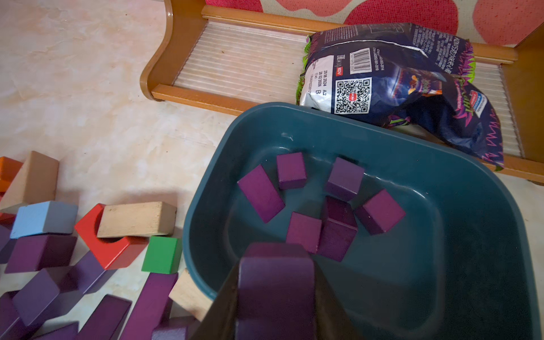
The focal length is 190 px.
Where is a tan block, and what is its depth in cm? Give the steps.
Position in the image: (148, 218)
Endpoints: (135, 203), (137, 235)
Apparent size = √((137 - 135)² + (235 - 203)²) = 32 px
Physical size ≈ 3.0 cm
Distance from the camera = focal length · physical size / apparent size = 190 · 3.0 / 32 = 17.8 cm
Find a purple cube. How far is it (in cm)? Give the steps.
Position in the image: (380, 213)
Endpoints: (364, 225), (395, 201)
Apparent size = √((395 - 364)² + (225 - 201)²) = 39 px
Physical size ≈ 3.7 cm
Distance from the camera = focal length · physical size / apparent size = 190 · 3.7 / 39 = 18.0 cm
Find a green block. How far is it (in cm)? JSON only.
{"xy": [163, 255], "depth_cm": 18.7}
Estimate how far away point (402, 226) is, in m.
0.202
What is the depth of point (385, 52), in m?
0.192
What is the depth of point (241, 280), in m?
0.070
